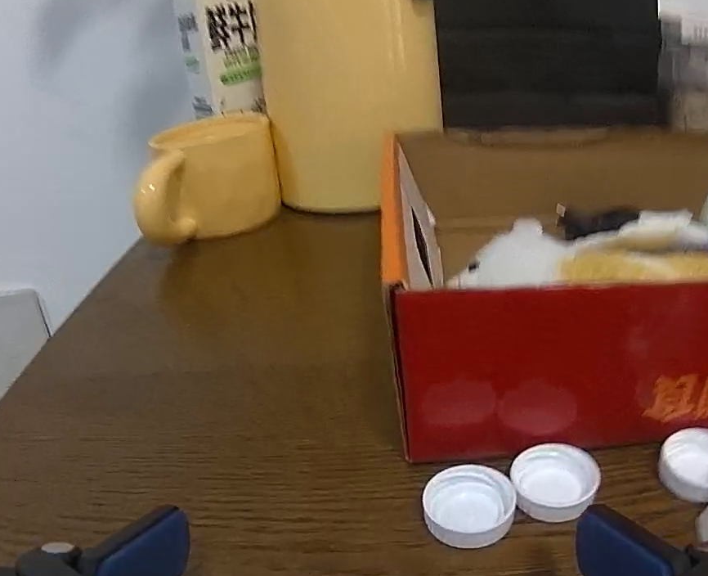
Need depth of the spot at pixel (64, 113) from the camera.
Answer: Around 72.0cm.
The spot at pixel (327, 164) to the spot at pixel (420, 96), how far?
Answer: Around 8.8cm.
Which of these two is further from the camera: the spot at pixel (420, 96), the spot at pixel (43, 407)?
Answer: The spot at pixel (420, 96).
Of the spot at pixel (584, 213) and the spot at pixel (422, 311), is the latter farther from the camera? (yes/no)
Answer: No.
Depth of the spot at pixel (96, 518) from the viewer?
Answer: Around 20.8cm.
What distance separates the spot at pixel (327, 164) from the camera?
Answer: Around 45.4cm.
